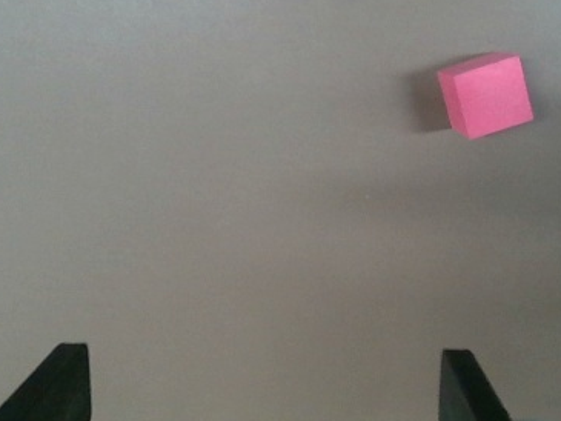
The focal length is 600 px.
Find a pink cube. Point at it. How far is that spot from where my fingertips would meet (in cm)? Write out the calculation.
Where the fingertips would meet: at (265, 382), depth ≈ 16.4 cm
Pink cube: at (484, 88), depth ≈ 51.4 cm
Ahead = object depth - fingertip depth = 51.4 - 16.4 = 35.0 cm
Right of the fingertips ≈ 16.7 cm
Down from the fingertips ≈ -12.2 cm
Straight-line distance = √(ahead² + right² + down²) = √(35.0² + 16.7² + (-12.2)²) = 40.7 cm
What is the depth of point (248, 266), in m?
0.61
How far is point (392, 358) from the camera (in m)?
0.64
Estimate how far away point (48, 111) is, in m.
0.58
